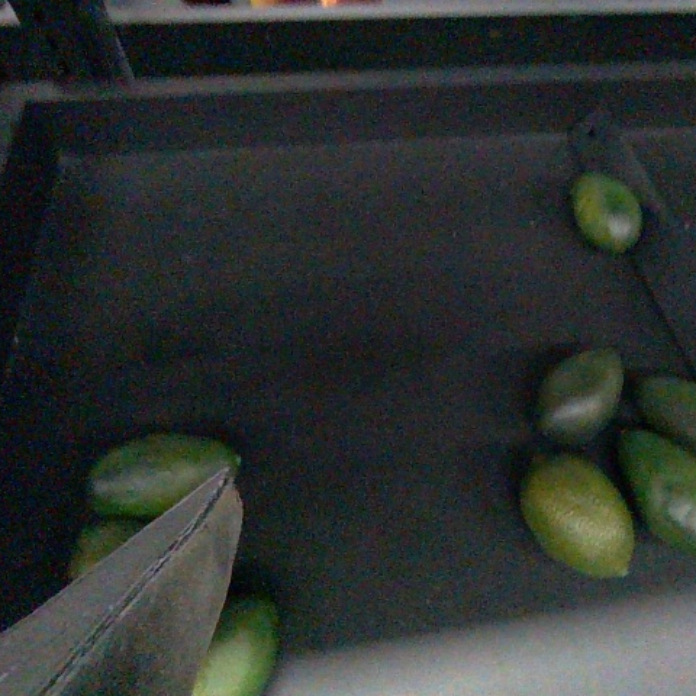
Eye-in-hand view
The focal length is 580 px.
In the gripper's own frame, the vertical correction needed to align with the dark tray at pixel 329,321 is 170mm down.
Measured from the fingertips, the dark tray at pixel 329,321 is 445mm away.
